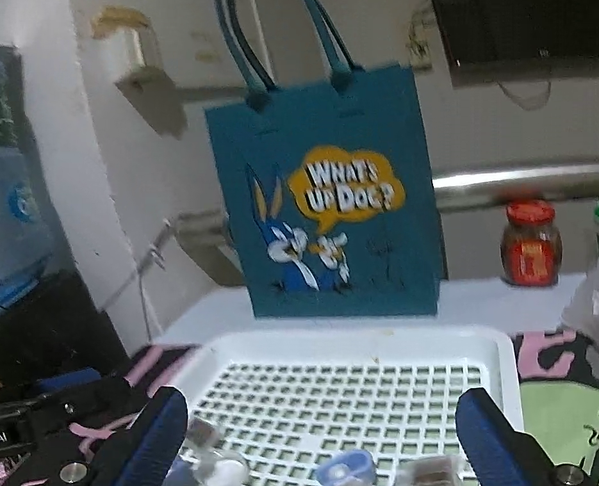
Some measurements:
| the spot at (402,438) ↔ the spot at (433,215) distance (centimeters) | 25.9 |
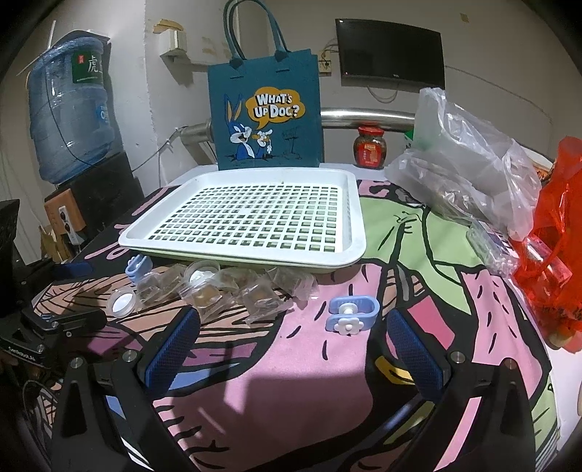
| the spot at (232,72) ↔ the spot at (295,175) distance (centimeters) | 31.5 |
